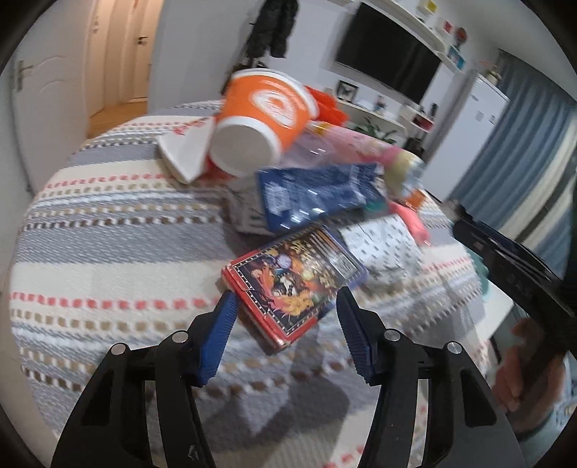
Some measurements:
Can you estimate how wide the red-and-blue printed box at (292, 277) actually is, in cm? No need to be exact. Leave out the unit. 6
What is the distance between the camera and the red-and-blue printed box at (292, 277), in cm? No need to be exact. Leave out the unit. 14
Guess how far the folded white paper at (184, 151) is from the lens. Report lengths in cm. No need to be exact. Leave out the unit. 19
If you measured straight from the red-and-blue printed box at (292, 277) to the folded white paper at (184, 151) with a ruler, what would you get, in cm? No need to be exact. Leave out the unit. 16
